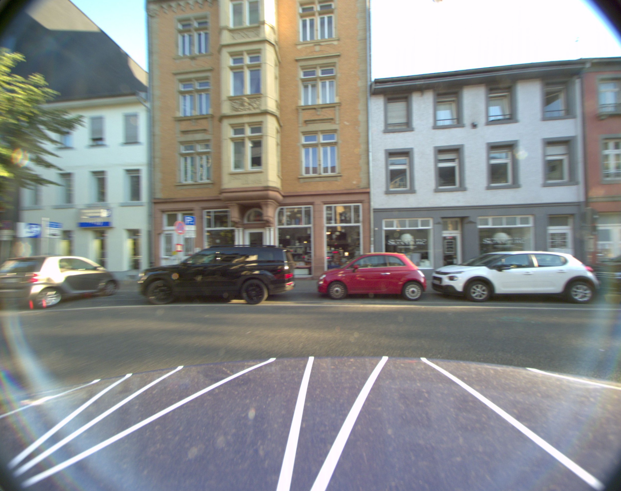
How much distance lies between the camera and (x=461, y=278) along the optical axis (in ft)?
21.3

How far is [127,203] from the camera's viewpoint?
1252 centimetres

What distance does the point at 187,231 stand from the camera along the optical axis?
9738 mm

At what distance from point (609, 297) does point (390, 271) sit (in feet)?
19.7

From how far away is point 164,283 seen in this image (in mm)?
6320

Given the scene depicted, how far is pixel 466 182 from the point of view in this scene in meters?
10.3

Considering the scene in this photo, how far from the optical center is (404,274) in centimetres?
671

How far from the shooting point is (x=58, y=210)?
1270 cm

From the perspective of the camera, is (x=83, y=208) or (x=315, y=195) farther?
(x=83, y=208)

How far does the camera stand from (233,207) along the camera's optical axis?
10530 millimetres

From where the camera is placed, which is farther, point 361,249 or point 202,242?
point 202,242

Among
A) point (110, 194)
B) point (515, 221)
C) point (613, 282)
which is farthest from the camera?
point (110, 194)

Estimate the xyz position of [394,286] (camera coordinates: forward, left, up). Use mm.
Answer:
(6661, -2518, -1173)

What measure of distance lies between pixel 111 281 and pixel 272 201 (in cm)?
704

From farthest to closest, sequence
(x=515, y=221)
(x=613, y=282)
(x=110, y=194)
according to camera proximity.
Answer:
1. (x=110, y=194)
2. (x=515, y=221)
3. (x=613, y=282)

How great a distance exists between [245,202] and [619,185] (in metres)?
16.9

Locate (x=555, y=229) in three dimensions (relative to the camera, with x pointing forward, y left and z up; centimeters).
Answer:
(1008, -1127, 86)

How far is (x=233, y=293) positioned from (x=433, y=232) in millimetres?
9429

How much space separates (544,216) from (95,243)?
23.7 meters

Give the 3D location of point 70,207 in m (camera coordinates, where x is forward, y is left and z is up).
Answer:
(12.59, 13.95, 2.34)

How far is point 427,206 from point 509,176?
409 centimetres

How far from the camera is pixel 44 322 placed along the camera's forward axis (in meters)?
5.43
